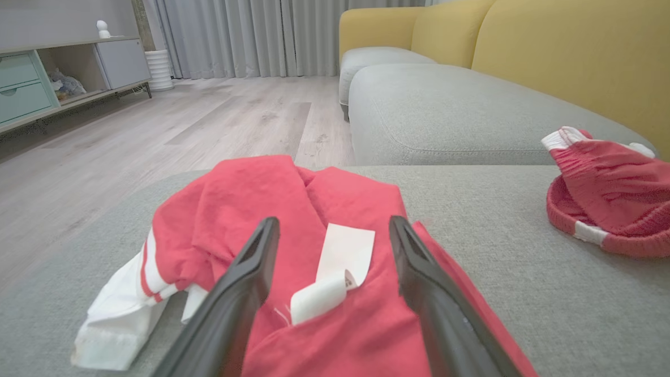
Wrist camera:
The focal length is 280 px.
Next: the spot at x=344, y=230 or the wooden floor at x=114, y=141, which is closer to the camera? the spot at x=344, y=230
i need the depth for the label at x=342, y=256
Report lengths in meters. roughly 0.135 m
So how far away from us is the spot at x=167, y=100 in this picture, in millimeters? roughly 2378 mm
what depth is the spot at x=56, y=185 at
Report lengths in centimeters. roughly 110.0 cm
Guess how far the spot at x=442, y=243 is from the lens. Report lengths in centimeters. roughly 20.2 cm
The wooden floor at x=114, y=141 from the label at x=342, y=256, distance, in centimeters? roughly 189.4 cm
